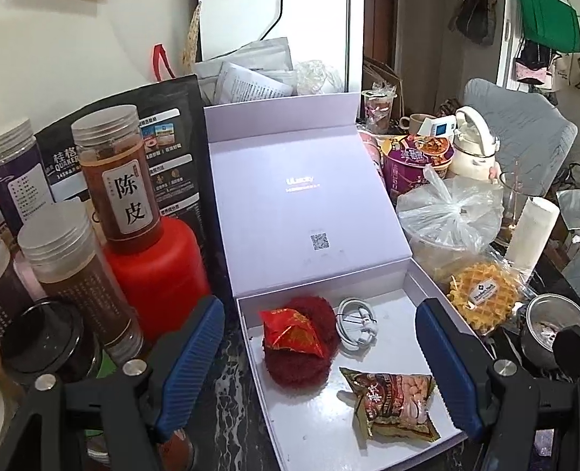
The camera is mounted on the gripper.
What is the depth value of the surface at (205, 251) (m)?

0.423

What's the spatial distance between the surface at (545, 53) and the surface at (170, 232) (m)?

2.109

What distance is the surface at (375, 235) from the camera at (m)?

0.401

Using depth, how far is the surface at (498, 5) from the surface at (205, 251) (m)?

2.135

